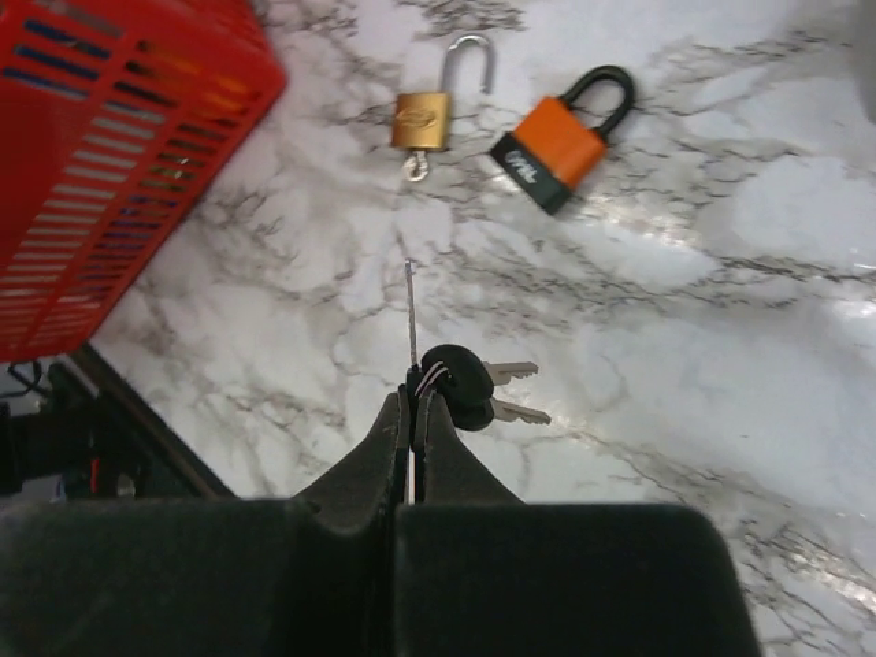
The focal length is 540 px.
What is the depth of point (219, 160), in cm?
40.7
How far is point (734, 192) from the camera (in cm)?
23.7
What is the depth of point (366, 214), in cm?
34.8
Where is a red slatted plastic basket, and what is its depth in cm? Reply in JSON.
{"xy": [132, 96], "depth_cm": 31.6}
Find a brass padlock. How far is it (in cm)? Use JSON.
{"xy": [420, 122], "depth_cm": 31.2}
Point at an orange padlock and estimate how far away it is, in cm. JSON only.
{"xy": [552, 151], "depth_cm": 25.9}
